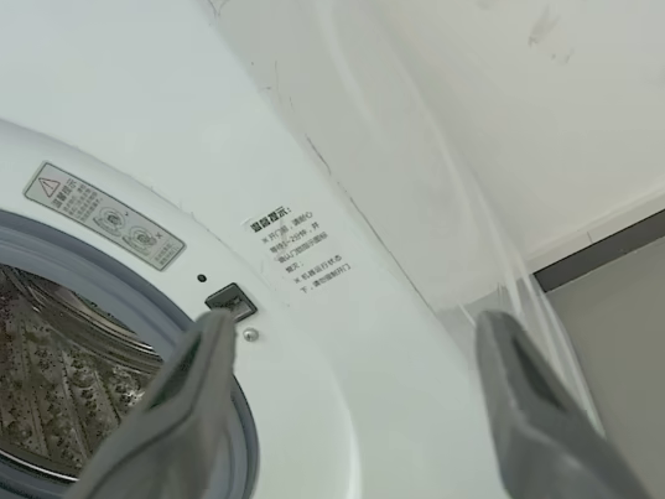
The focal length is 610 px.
The camera is separated from point <347, 394> by 35 cm.
Between point <233, 299> and point <566, 497>, the one lying at greater depth is point <233, 299>.
In camera coordinates, point <647, 274> has a depth of 89 cm.
